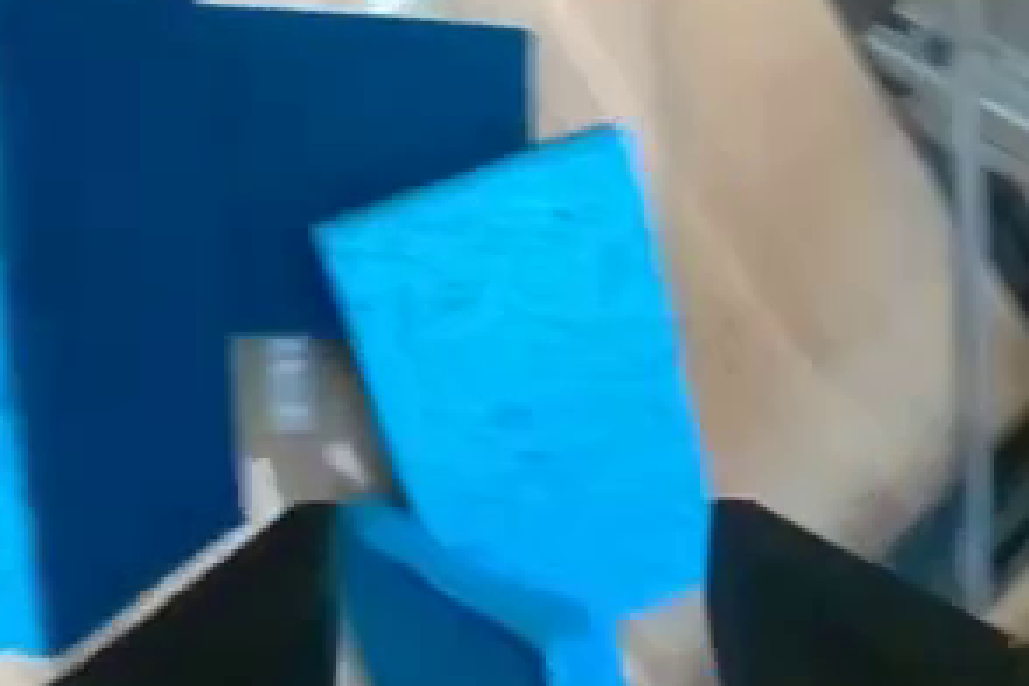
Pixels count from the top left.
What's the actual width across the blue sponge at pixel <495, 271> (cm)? 5.8 centimetres
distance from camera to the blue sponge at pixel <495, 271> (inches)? 8.2 inches
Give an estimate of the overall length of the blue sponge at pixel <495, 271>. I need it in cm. 8.4 centimetres
